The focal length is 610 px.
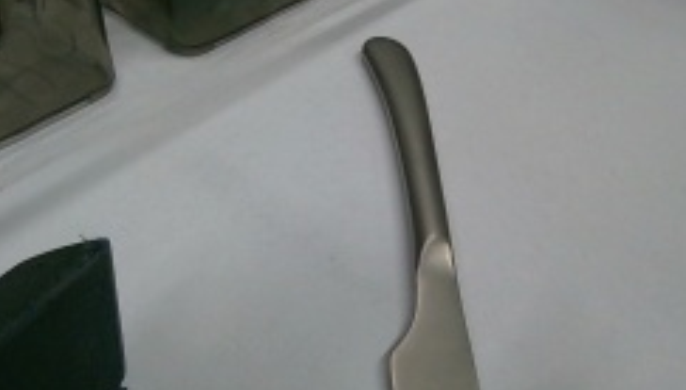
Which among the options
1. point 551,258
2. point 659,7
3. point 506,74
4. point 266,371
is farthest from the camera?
point 659,7

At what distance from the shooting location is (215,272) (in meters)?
0.16

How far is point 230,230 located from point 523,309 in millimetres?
84

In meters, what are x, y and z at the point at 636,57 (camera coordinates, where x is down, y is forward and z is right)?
(-0.059, 0.260, 0.126)

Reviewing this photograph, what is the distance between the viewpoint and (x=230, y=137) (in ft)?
0.66

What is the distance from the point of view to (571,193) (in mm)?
196

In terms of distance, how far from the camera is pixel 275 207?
0.594ft

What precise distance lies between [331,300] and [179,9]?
122 millimetres

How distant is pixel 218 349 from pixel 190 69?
0.12m

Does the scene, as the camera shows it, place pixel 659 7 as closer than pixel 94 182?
No

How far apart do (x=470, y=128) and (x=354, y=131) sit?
0.04 m

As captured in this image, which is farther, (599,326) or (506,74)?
(506,74)

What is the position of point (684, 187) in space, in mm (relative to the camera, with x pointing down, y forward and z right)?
(-2, 204, 116)

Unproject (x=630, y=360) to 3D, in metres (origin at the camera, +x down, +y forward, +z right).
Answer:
(0.043, 0.154, 0.075)

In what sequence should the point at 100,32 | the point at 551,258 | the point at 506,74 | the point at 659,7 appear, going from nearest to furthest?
the point at 551,258 < the point at 100,32 < the point at 506,74 < the point at 659,7

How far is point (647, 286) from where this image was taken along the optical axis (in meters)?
0.17

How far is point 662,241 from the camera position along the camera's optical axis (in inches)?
7.27

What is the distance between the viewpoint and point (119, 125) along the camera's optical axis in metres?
0.20

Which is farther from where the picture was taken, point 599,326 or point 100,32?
point 100,32

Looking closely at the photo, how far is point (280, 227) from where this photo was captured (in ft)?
0.57

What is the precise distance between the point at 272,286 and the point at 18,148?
9.3 cm

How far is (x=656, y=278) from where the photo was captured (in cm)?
17.4

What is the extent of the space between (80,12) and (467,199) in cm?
13.0
